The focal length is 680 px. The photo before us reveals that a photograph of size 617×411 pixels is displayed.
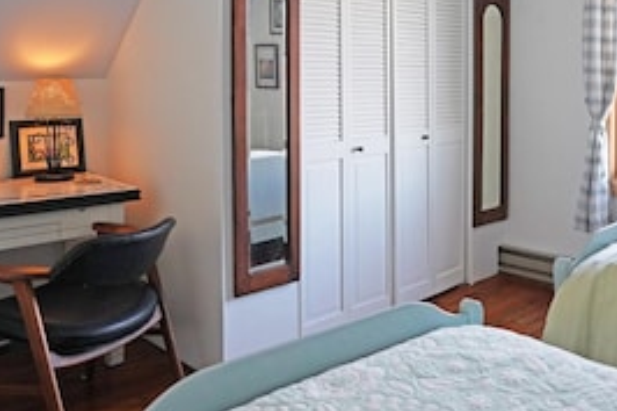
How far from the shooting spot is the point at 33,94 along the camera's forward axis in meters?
3.50

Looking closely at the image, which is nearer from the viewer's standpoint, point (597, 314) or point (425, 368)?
point (425, 368)

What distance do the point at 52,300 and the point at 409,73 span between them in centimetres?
192

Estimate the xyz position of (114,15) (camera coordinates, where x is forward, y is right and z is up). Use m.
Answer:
(3.38, -0.90, 0.92)

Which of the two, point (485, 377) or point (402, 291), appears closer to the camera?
point (485, 377)

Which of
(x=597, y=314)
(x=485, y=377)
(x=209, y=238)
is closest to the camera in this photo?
(x=485, y=377)

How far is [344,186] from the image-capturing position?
3.39 m

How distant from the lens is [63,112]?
357 cm

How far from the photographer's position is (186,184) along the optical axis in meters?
3.17

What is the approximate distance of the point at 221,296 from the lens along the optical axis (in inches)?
119

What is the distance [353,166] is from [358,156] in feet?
0.17

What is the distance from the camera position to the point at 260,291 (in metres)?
3.13

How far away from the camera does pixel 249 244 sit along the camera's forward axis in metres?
3.05

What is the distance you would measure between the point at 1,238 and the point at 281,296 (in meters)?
1.15

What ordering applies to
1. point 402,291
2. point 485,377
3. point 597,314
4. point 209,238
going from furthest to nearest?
point 402,291
point 209,238
point 597,314
point 485,377

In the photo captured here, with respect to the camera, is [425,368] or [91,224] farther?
[91,224]

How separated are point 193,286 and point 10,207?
789 millimetres

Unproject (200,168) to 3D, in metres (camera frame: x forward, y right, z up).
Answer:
(3.06, -0.44, 0.17)

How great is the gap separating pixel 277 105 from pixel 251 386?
5.73 feet

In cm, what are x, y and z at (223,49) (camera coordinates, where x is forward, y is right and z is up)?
(284, -33, 64)

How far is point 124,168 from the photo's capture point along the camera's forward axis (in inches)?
145

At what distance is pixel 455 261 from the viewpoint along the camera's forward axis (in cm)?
402

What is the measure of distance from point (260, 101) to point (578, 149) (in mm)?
1918
